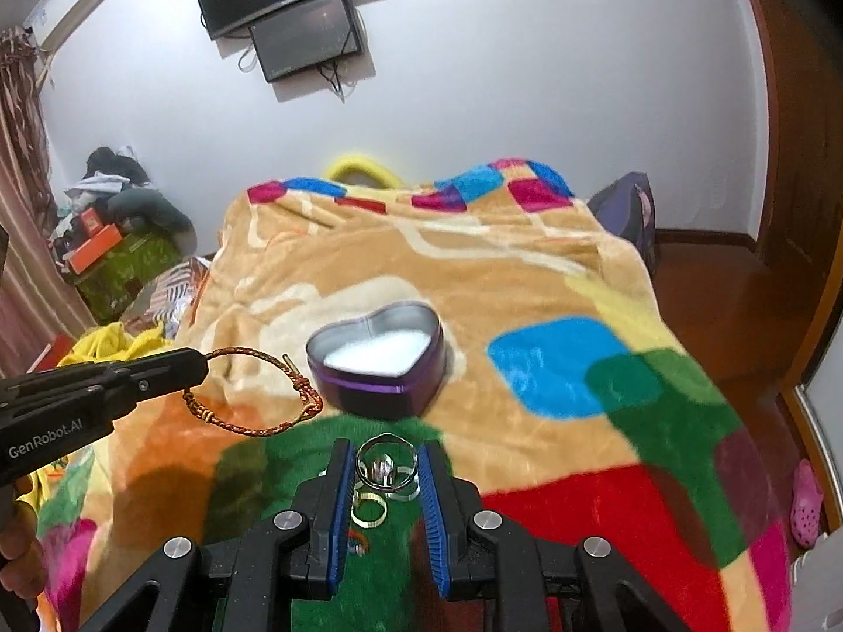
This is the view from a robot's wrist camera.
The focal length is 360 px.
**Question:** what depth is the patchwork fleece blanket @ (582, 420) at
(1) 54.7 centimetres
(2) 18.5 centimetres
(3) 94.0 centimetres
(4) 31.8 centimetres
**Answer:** 2

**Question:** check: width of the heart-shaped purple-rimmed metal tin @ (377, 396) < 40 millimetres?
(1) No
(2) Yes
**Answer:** 1

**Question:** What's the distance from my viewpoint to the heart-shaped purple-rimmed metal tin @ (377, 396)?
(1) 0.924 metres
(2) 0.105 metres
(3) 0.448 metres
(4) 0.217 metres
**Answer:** 4

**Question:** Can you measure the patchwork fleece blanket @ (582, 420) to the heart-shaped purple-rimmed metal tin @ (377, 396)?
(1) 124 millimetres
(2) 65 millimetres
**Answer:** 1

